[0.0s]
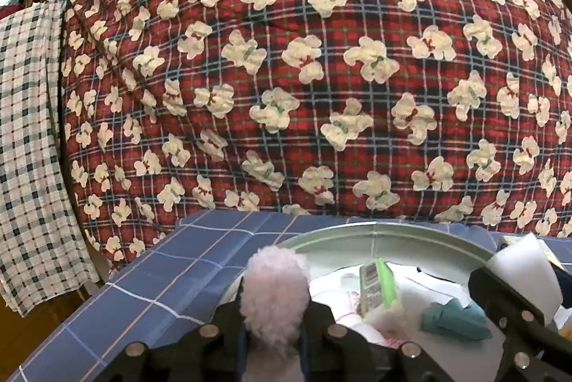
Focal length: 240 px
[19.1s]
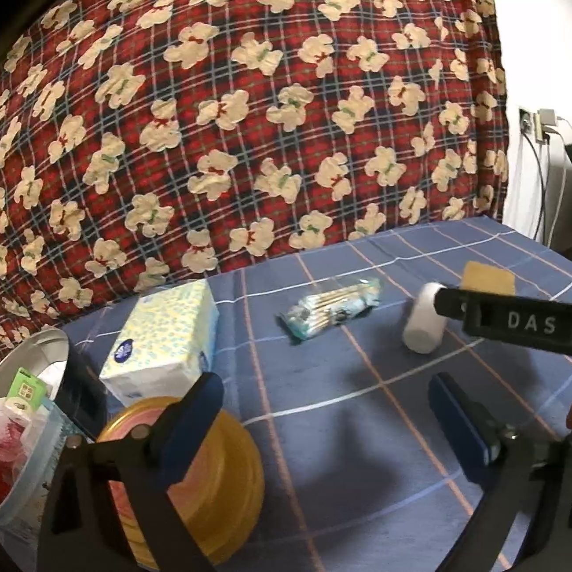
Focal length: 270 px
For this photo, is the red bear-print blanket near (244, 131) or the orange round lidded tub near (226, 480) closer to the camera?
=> the orange round lidded tub
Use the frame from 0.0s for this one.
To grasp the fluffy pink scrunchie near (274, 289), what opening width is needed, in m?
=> 0.027 metres
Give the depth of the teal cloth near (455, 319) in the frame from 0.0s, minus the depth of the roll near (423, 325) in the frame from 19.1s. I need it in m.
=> -0.065 metres
